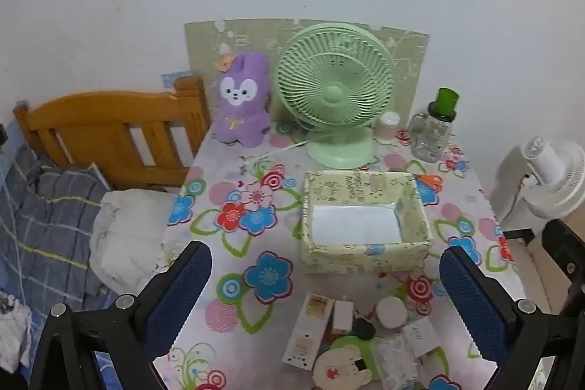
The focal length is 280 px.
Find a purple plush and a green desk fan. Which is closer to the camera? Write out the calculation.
Purple plush: pixel (244, 85), depth ≈ 58.8 cm
Green desk fan: pixel (334, 70), depth ≈ 42.3 cm
Compare the depths: 42.3 < 58.8
Closer to the camera: green desk fan
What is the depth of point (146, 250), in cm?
48.3
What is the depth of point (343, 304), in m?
0.368
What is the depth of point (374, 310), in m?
0.390
